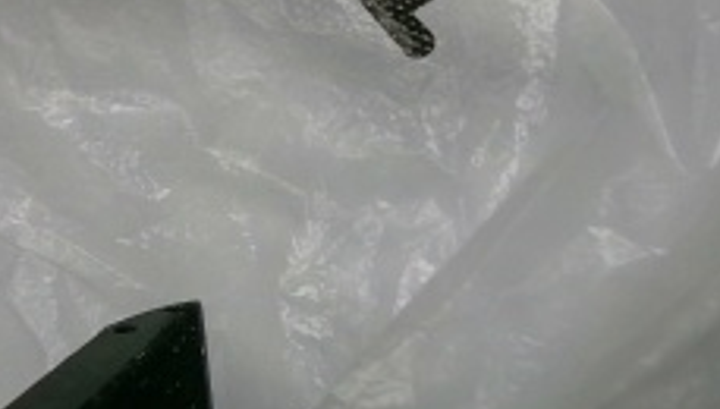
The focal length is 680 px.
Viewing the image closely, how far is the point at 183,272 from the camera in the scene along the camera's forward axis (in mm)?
123

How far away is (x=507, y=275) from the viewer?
0.11m

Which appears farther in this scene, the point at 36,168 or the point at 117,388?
the point at 36,168

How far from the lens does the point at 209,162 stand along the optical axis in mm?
136

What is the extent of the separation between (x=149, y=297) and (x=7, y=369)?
2.3 centimetres

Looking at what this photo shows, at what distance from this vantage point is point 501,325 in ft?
0.34

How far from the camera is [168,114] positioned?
0.14m

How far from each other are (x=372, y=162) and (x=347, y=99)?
0.02 metres

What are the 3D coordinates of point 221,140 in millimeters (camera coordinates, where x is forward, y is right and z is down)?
(139, -26, -12)

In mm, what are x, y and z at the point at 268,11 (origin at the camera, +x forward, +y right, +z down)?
(157, -19, -42)

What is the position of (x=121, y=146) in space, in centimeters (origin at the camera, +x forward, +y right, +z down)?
(14.0, -4.5, -1.1)

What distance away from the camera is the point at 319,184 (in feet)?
0.43

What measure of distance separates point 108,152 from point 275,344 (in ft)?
0.17

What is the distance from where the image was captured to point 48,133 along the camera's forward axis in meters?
0.14

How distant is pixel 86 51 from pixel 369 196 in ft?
0.24

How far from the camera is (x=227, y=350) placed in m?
0.12

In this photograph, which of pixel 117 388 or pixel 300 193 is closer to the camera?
pixel 117 388

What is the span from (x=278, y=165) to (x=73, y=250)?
0.04m

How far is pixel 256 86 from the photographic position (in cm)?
14.6

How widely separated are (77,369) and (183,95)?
8.0 cm

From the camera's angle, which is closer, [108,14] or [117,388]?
[117,388]
